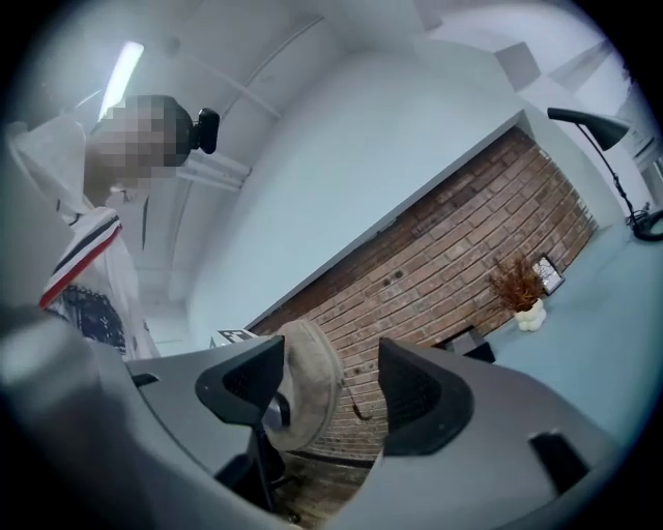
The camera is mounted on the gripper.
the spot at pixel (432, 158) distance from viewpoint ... 52.9 cm
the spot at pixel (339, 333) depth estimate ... 87.3 cm
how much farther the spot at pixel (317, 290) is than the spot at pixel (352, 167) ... 23.1 cm
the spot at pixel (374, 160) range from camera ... 68.4 cm
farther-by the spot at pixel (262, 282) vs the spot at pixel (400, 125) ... 49.0 cm
